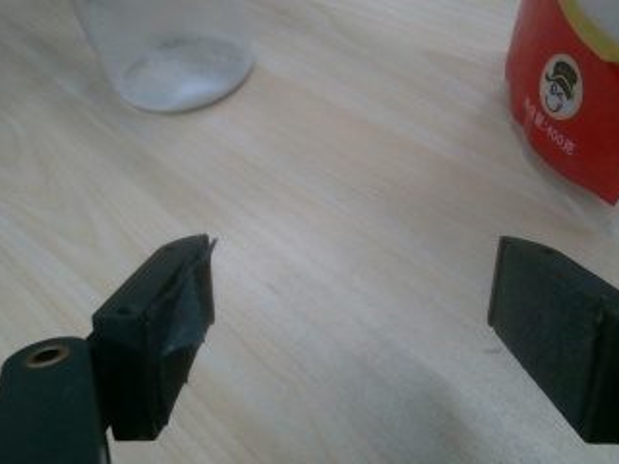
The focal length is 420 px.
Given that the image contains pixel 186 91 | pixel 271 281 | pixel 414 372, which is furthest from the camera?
pixel 186 91

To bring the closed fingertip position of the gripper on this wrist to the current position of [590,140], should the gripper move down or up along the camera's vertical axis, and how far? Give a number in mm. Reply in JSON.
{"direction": "up", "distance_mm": 38}

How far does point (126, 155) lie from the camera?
20.1 cm

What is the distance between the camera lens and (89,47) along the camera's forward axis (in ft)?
0.860

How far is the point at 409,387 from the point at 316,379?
0.029 m

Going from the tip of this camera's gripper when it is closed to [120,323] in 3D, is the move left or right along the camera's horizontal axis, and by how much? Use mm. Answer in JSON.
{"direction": "left", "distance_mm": 38}

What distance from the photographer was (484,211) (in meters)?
0.165

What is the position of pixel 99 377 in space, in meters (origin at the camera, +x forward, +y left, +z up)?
(0.065, 0.032, -0.023)

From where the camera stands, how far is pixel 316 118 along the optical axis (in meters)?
0.204

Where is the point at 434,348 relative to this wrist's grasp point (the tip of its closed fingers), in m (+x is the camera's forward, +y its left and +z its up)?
(0.022, -0.030, -0.031)

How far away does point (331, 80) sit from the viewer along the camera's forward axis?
22.2cm

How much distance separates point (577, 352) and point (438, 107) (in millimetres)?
155

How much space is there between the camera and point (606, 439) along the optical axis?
0.228 feet

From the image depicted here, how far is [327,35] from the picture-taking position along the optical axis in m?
0.247

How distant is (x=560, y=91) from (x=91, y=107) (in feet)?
0.723

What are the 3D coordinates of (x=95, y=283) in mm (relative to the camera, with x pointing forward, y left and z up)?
(159, 81, -19)

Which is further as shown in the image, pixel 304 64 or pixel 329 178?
pixel 304 64

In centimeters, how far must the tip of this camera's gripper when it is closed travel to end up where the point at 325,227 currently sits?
5.5

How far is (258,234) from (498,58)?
16.2 centimetres

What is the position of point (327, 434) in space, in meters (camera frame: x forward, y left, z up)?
(0.122, -0.005, -0.059)

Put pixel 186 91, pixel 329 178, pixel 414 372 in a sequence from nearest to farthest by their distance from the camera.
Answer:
pixel 414 372 < pixel 329 178 < pixel 186 91

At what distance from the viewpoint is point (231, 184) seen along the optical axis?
184 mm

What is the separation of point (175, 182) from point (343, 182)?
0.075m

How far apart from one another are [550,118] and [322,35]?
5.66 inches

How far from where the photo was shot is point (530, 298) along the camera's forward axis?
0.276 feet

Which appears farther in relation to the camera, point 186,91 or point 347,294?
point 186,91
